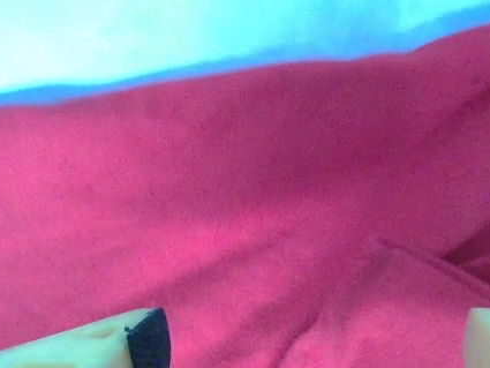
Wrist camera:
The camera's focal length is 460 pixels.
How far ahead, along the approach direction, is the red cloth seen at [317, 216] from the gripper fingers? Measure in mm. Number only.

67

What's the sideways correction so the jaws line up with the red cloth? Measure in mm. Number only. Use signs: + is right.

+1

